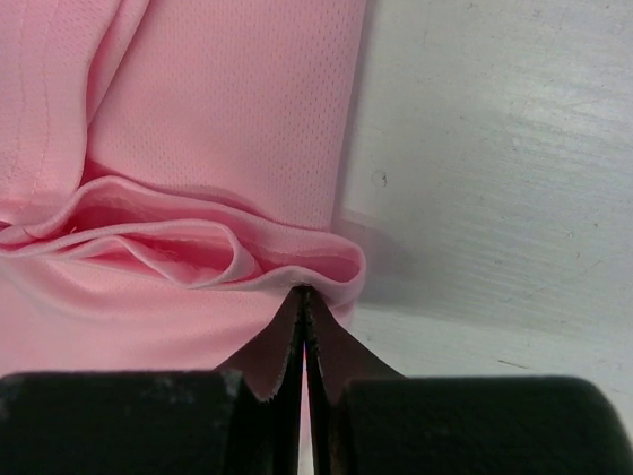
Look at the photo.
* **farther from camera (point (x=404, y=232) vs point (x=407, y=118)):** point (x=404, y=232)
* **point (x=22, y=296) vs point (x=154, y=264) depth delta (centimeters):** 4.3
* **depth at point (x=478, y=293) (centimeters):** 13.4
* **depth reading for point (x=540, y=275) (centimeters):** 12.5
